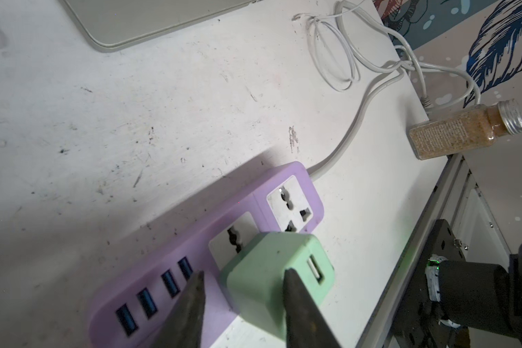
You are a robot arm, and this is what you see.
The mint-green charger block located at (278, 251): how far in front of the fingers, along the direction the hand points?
1.9 centimeters more.
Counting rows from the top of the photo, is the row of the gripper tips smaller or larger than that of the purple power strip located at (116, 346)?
The row number is smaller for the gripper tips.
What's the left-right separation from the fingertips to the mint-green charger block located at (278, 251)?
Just about 1.9 centimeters to the right.
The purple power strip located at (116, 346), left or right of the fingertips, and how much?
About 5.3 centimeters to the left, I think.
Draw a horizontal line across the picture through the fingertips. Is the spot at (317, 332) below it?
Yes.
